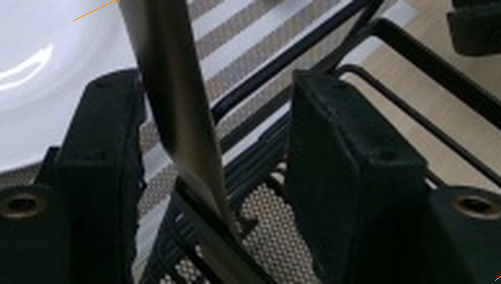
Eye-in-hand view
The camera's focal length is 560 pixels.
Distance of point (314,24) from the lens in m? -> 0.336 m.
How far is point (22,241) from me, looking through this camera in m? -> 0.063 m.
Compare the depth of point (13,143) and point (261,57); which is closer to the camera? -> Point (13,143).
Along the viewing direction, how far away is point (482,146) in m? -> 0.321 m.
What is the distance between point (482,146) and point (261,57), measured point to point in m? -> 0.126 m.
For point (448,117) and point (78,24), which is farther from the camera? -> Point (448,117).
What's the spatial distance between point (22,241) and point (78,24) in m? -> 0.238 m.
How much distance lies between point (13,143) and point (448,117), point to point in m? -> 0.230 m.
